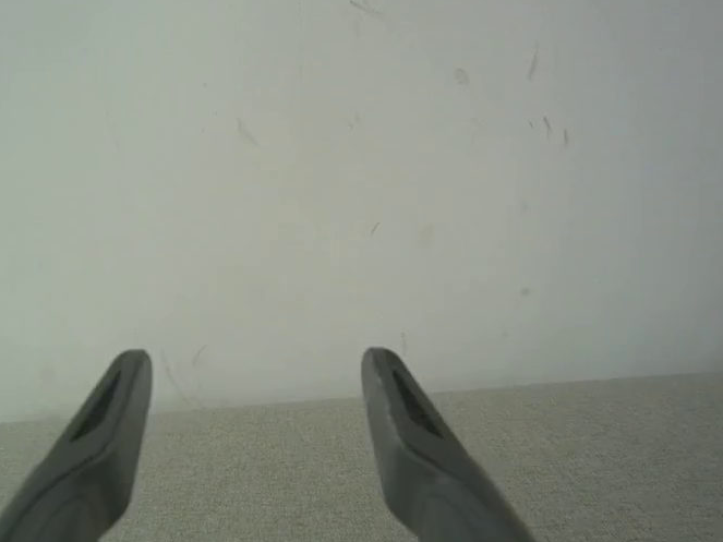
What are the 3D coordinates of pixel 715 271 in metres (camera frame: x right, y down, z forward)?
(0.362, 0.000, 0.603)

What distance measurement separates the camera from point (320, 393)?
23.63 inches

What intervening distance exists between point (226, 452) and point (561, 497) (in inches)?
8.88

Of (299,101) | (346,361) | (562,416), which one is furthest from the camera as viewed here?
(346,361)

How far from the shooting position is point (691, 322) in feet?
2.04

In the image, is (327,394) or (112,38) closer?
(112,38)

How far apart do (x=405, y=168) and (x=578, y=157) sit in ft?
0.54

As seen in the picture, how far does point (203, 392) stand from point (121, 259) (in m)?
0.18

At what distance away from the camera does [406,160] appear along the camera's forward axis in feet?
1.69

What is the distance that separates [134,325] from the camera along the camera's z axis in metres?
0.54

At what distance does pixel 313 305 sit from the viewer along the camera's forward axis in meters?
0.56

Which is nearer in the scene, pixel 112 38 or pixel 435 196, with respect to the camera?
pixel 112 38

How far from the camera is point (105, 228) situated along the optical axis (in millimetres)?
498

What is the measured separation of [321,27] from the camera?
1.523 ft

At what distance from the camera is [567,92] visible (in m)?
0.52

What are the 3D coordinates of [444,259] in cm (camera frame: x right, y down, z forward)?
(8.2, -1.2, 56.0)

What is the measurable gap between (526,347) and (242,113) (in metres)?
0.39

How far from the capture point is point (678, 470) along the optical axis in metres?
0.34

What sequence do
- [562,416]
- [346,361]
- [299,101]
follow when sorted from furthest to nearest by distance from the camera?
[346,361], [299,101], [562,416]

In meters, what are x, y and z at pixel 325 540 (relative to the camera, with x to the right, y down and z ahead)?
(-0.020, 0.152, 0.298)

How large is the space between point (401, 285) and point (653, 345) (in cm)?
28.9

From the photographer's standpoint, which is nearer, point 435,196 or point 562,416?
point 562,416
